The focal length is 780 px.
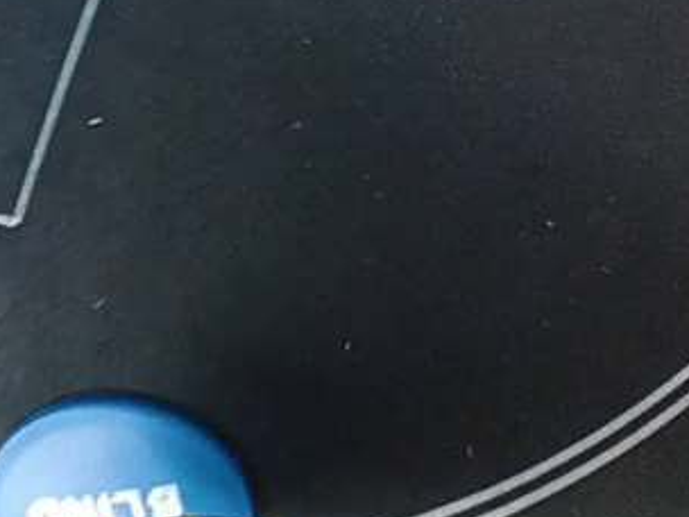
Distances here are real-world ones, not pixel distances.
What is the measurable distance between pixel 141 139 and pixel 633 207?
0.082 metres

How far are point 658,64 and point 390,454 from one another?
8.0 centimetres

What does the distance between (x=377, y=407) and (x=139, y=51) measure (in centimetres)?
6.9

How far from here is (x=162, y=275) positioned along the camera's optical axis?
4.76 inches

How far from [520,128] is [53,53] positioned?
7.5 centimetres

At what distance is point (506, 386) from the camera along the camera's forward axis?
0.131 m

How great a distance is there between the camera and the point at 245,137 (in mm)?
118

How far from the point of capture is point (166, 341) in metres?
0.123

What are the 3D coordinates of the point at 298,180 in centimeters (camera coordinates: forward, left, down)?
(12.0, 0.7, -1.2)

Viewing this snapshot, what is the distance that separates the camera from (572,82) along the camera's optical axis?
12.1 cm

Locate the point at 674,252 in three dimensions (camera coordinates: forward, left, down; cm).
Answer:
(12.9, -5.8, 0.0)

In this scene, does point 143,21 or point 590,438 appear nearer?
point 143,21

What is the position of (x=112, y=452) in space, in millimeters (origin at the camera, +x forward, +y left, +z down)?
(122, 38, 33)

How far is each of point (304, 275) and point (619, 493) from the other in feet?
0.242

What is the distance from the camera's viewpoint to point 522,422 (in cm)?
13.2

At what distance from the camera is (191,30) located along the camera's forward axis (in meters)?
0.114

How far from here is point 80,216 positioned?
4.64 inches

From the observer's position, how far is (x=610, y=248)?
12.7 centimetres

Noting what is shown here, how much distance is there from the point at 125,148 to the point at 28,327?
3.4 cm
